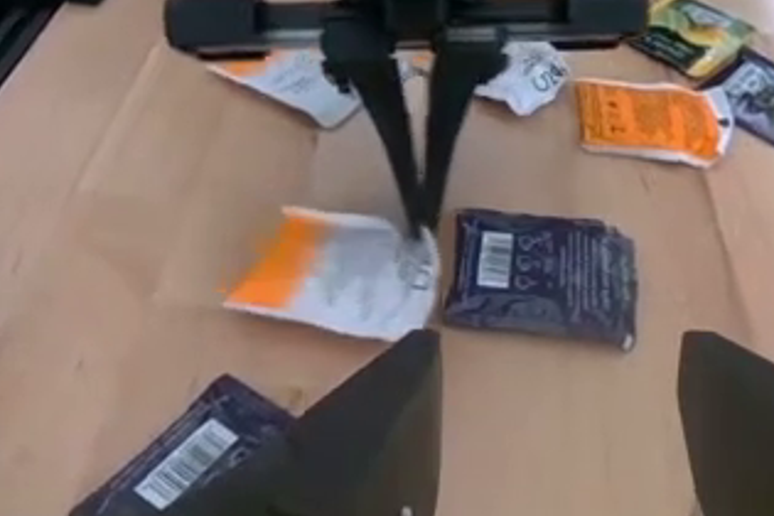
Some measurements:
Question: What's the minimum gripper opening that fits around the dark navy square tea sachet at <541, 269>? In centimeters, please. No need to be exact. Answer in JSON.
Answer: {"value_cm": 7}

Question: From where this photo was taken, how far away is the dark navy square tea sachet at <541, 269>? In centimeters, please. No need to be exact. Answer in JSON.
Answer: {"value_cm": 32}

